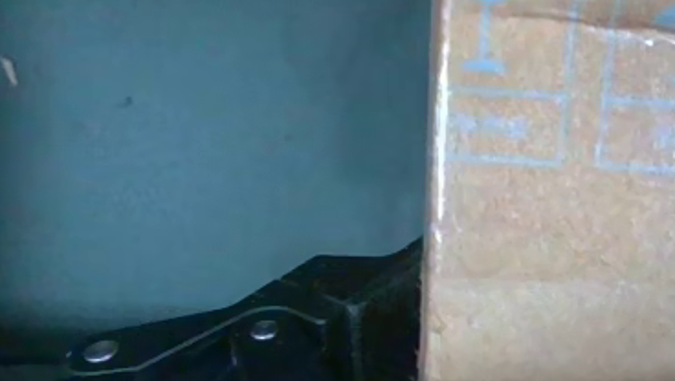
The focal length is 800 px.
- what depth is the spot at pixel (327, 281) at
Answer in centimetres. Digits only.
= 13
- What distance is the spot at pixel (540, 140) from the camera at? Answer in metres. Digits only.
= 0.10
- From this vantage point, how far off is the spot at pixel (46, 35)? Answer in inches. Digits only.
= 11
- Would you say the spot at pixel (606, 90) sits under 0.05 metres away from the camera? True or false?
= false
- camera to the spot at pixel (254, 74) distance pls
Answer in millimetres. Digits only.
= 287
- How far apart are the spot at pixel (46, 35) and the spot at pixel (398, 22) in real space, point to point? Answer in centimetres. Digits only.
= 12
